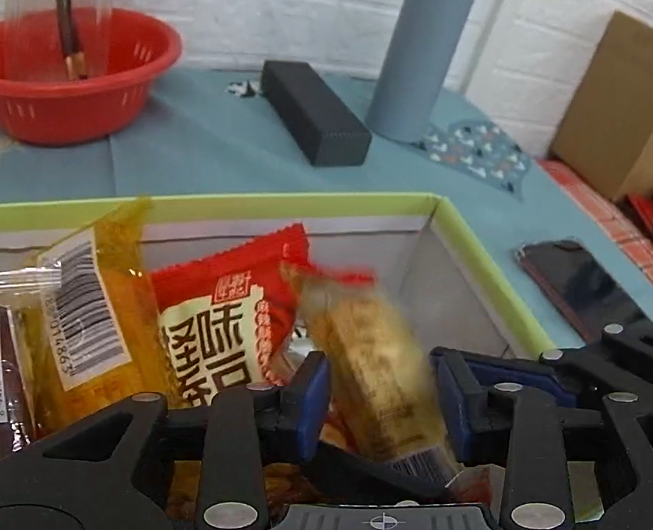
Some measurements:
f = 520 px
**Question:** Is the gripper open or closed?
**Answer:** It's open.

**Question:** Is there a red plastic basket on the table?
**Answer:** Yes, there is a red plastic basket on the table.

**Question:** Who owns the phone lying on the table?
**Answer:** Can't tell from the photo.

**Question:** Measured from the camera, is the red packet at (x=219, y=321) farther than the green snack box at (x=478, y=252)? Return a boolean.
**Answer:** False

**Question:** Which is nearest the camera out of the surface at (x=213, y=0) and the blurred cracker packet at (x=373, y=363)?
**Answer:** The blurred cracker packet at (x=373, y=363)

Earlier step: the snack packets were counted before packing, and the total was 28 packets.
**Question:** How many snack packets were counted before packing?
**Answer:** 28 packets.

